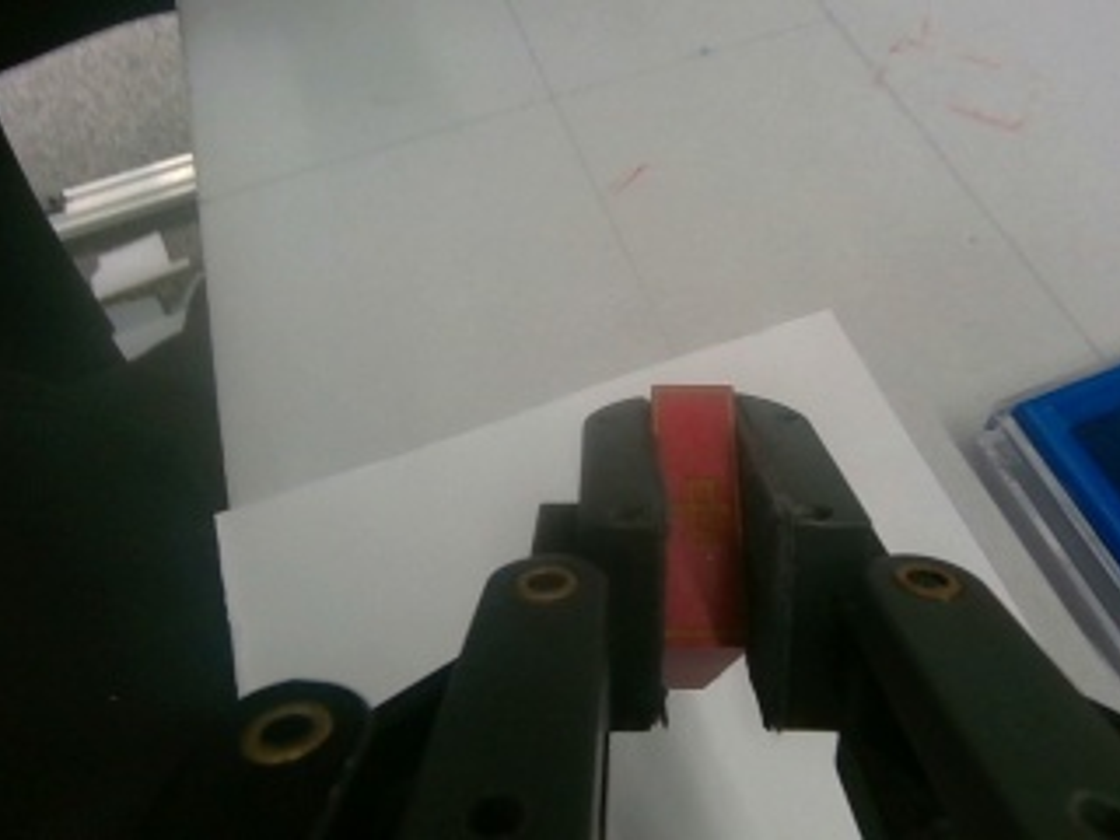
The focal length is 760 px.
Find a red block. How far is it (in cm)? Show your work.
Location: (691, 411)
Opposite edges: (692, 388), (707, 682)
Apparent size = √((707 - 692)² + (682 - 388)²) = 294 px
True size ≈ 3.9 cm
Depth = focal length · true size / apparent size = 760 · 3.9 / 294 = 10.1 cm
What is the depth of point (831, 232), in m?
0.196
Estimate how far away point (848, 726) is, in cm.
7.5
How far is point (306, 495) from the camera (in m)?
0.170
